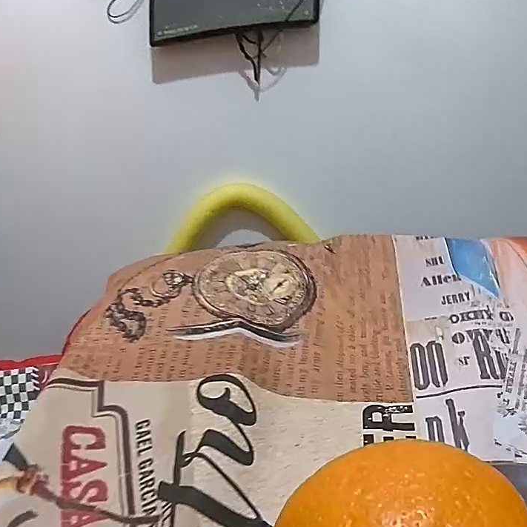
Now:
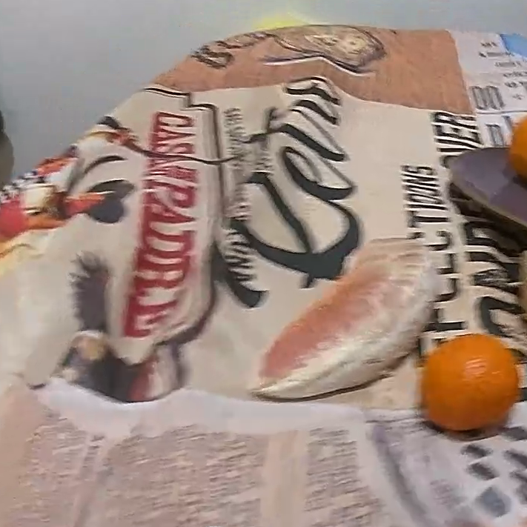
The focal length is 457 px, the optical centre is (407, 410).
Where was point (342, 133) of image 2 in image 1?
[259, 475]
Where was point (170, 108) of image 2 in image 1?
[81, 415]
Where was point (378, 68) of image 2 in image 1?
[306, 329]
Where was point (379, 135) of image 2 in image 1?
[300, 467]
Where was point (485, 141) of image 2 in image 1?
hidden
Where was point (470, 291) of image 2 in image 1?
out of view
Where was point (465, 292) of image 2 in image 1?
out of view
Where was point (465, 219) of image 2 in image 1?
out of view
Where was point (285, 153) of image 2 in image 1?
out of view
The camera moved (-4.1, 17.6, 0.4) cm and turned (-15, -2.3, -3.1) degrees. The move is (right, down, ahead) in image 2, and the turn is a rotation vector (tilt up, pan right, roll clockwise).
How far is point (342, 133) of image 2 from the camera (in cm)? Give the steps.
Match in image 1: (259, 475)
Lens distortion: too large to triangulate
Estimated depth: about 30.7 cm
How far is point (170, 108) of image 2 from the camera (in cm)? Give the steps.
Match in image 1: (81, 415)
Lens distortion: too large to triangulate
Estimated depth: about 29.5 cm
